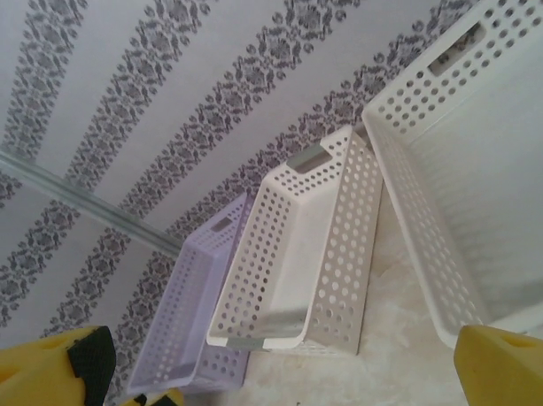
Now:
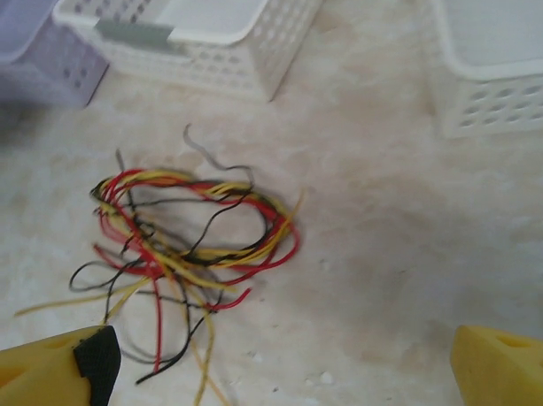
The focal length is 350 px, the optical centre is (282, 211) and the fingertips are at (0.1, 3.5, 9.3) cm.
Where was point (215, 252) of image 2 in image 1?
out of view
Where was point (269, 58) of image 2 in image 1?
[337, 328]
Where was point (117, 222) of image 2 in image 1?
out of view
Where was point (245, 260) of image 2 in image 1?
out of view
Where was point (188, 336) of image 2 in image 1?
out of view
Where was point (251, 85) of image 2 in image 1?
[333, 352]
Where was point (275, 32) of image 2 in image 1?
[332, 308]
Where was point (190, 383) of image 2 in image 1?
out of view
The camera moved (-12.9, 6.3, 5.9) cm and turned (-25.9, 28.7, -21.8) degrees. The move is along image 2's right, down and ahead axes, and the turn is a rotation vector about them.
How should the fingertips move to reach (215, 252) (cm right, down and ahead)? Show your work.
Same point in image 1: out of view, so can't triangulate
Depth ≈ 26.3 cm
Right of the camera = (x − centre x) × depth ÷ focal length = (215 − 282) × 26.3 ÷ 350 = -5.0 cm
Down from the camera = (y − centre y) × depth ÷ focal length = (252 − 211) × 26.3 ÷ 350 = 3.1 cm
From the fingertips = (right, down, depth) − fingertips = (-5.0, 3.1, 26.3) − (0.1, 3.5, 9.3) = (-5.1, -0.4, 17.0) cm
If I closed now, would that point be between the fingertips? no
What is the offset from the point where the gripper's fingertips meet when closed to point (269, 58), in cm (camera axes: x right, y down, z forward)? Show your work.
Same point in image 1: (337, 328)
Lens distortion: small
With the camera's turn undone = (337, 328) rotated by (25.9, -28.7, 21.8) degrees = (140, 145)
Shift in x = 140 − 269 = -129 px
Pixels from centre = 140 − 282 = -142 px
Depth = (focal length × move right − pixels from centre × move ahead) ÷ shift = (350 × (-12.9) − (-142) × 5.9) ÷ (-129) = (-4515 − (-837.8)) ÷ (-129) = -3677.2 ÷ (-129) = 28.5 cm
Right of the camera = (x − centre x) × depth ÷ focal length = (269 − 282) × 28.5 ÷ 350 = -1.1 cm
Down from the camera = (y − centre y) × depth ÷ focal length = (58 − 211) × 28.5 ÷ 350 = -12.5 cm
From the fingertips = (right, down, depth) − fingertips = (-1.1, -12.5, 28.5) − (0.1, 3.5, 9.3) = (-1.2, -16.0, 19.2) cm
If I closed now, would that point be between the fingertips? no
